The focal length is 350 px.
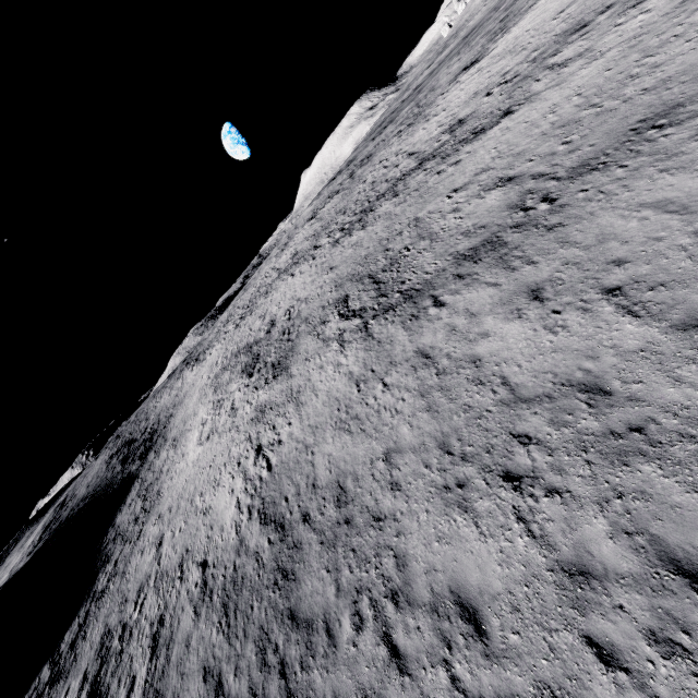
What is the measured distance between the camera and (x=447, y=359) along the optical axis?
12.5 metres

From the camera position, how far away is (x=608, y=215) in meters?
11.2

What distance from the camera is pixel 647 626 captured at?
5.64 metres

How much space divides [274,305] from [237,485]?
24542 millimetres

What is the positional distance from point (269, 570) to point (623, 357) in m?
12.9

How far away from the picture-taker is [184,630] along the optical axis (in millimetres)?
14086

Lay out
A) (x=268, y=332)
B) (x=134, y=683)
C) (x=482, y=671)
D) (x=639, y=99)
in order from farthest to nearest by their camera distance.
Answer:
(x=268, y=332) → (x=134, y=683) → (x=639, y=99) → (x=482, y=671)

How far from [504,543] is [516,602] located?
108cm

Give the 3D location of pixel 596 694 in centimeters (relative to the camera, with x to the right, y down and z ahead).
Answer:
(395, 552, 558)

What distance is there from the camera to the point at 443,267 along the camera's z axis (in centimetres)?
1644

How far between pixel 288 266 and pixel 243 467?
3482cm

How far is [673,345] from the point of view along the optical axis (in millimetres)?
7738

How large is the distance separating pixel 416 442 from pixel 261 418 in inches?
504

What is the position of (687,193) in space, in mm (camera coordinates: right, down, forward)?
(9339, -4286, 9625)

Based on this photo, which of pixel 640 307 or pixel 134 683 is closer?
pixel 640 307

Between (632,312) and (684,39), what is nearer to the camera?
(632,312)

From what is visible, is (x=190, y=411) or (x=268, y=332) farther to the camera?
(x=190, y=411)

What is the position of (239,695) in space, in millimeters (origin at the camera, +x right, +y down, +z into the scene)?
(-3222, 10178, 10258)

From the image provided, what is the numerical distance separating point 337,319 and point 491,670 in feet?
58.3

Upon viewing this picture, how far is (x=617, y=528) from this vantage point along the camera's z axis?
659 centimetres

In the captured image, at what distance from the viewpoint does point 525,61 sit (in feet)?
78.8

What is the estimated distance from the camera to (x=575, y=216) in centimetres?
1216

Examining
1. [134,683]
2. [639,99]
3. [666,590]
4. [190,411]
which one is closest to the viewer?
[666,590]
